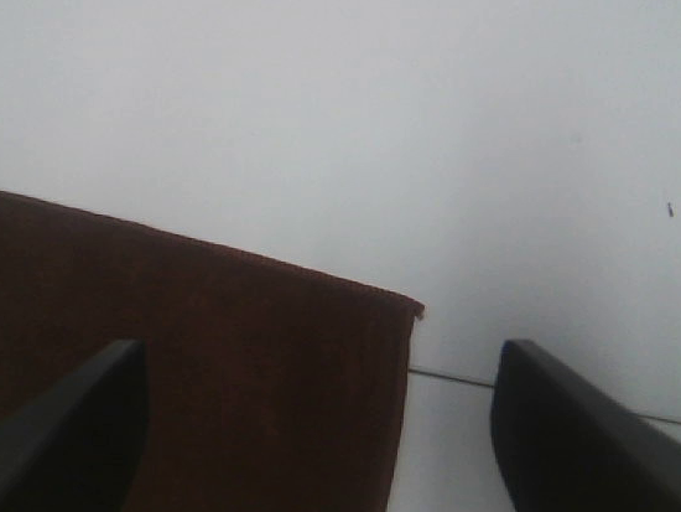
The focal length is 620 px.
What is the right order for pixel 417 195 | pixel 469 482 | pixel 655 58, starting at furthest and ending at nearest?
pixel 655 58 > pixel 417 195 > pixel 469 482

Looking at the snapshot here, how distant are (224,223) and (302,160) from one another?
1.83 inches

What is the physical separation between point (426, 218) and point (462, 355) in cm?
6.1

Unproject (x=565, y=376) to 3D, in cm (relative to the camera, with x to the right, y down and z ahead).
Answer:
(3.7, 2.0, 10.4)

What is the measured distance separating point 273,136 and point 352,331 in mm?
96

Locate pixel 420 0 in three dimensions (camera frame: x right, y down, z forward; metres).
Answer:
(0.042, -0.135, 0.324)

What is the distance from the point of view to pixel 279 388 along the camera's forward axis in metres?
0.236

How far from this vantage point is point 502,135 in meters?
0.296

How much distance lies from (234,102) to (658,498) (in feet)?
0.815

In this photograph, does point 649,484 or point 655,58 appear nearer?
point 649,484

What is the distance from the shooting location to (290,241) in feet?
0.854

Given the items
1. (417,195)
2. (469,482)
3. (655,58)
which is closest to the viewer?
(469,482)

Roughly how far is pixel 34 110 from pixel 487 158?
20.5 cm

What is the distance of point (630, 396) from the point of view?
0.253 metres

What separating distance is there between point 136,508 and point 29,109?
0.567 ft

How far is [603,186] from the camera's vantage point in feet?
0.955

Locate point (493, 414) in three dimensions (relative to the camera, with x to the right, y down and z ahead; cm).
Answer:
(3.0, 3.1, 12.5)

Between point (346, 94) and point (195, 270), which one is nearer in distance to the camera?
point (195, 270)

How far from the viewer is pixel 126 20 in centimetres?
29.5

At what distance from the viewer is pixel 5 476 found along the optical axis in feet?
0.238

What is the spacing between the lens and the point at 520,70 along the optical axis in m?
0.315

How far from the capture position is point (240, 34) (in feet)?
0.986

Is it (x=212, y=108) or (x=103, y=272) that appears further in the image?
(x=212, y=108)
